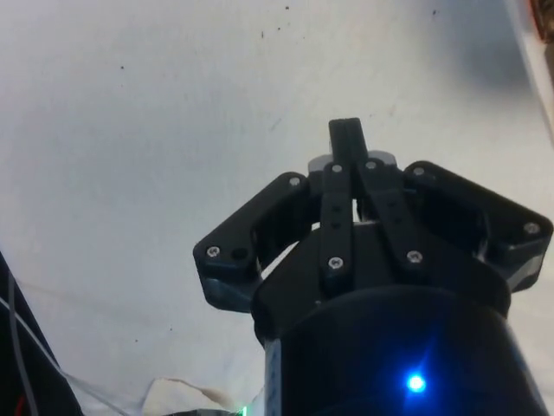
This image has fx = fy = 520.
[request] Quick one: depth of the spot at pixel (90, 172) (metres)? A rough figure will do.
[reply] The camera is separated from the spot at pixel (90, 172) by 0.52 metres.
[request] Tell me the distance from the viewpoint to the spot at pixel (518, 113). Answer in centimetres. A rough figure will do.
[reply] Along the camera's viewing axis, the spot at pixel (518, 113) is 45 centimetres out.
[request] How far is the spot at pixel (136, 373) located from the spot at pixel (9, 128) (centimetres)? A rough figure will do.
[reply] Taking depth into account, the spot at pixel (136, 373) and the spot at pixel (9, 128) are 45 centimetres apart.
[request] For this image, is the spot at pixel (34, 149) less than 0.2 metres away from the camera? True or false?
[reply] false
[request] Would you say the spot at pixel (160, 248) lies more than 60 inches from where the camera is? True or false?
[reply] false
